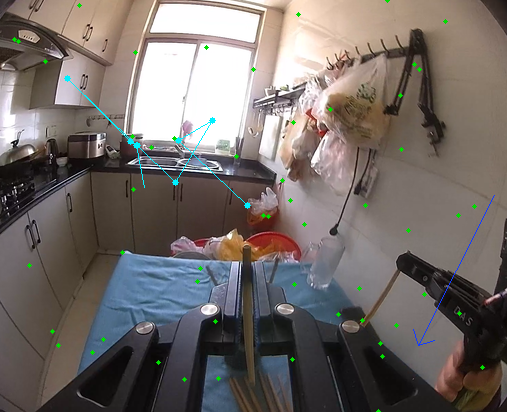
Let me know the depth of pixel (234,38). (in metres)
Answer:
About 1.637 meters
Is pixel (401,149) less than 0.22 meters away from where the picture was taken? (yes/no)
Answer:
No
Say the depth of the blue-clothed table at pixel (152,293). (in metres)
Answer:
About 0.456 meters
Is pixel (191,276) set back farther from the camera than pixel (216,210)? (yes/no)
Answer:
No
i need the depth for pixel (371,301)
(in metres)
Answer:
About 0.597 meters
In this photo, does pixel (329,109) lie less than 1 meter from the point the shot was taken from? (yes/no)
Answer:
Yes
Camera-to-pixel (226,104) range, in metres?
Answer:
About 1.897 meters
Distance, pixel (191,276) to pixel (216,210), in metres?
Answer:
About 1.041 meters
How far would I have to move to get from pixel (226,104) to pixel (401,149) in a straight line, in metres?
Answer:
About 1.755 meters
